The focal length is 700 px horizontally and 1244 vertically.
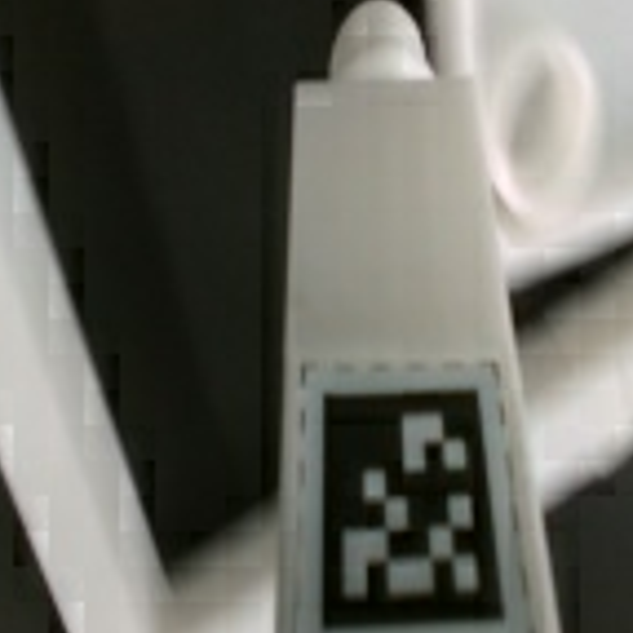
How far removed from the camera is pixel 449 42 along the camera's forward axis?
0.737 ft

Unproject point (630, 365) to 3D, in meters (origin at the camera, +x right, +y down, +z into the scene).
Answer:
(0.117, 0.010, 0.252)

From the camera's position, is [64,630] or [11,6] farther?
[64,630]

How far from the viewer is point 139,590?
23.1cm

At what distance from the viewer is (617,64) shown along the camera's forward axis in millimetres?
233

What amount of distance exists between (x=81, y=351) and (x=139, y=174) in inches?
1.39

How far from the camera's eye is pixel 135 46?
0.717ft

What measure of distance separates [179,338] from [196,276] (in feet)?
0.044

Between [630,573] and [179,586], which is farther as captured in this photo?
[630,573]

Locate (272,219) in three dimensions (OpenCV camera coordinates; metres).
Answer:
(-0.014, -0.018, 0.232)

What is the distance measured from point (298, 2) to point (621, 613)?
187 millimetres

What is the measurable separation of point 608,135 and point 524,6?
0.041 meters

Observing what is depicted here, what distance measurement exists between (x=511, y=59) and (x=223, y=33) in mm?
93

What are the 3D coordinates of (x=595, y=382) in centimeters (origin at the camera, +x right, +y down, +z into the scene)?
(10.3, 1.4, 25.2)

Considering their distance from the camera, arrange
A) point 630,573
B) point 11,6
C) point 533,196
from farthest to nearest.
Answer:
1. point 630,573
2. point 533,196
3. point 11,6

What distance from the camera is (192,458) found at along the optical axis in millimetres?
244

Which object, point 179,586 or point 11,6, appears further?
point 179,586

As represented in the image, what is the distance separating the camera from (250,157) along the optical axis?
228 mm

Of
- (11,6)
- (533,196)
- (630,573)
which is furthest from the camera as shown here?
(630,573)

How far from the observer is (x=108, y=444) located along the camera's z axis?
0.224 meters

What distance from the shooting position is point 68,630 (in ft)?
0.825

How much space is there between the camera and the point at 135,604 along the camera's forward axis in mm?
230

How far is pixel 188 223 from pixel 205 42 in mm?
33
